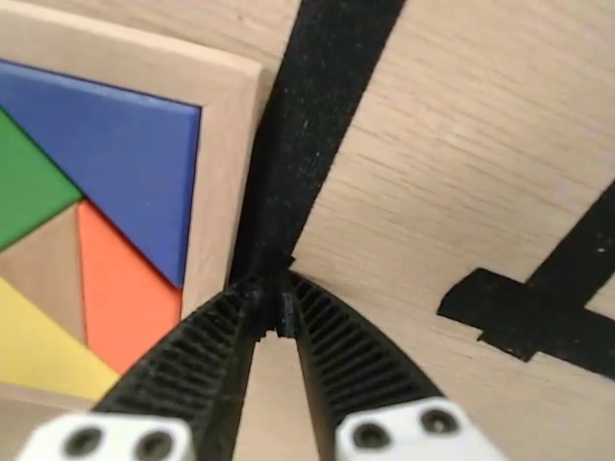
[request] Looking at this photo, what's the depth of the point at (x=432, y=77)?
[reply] The camera is 9.1 cm from the point at (x=432, y=77).
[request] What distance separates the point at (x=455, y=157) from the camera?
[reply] Roughly 9.9 cm.
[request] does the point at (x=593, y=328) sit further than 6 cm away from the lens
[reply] yep
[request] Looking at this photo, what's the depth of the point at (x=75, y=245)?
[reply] I'd estimate 11.0 cm.
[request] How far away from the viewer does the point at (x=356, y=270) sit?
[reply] The camera is 11.7 cm from the point at (x=356, y=270).
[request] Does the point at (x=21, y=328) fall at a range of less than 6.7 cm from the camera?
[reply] nope
